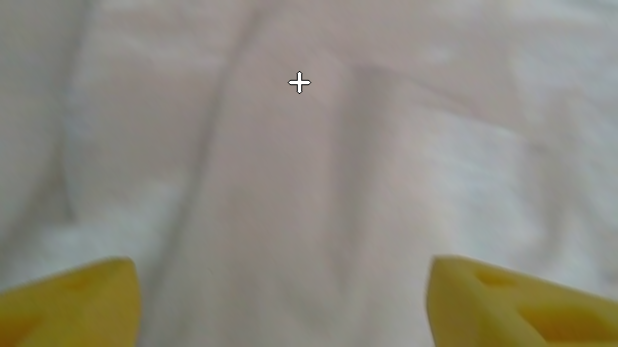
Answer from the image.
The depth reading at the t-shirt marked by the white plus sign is seven inches.
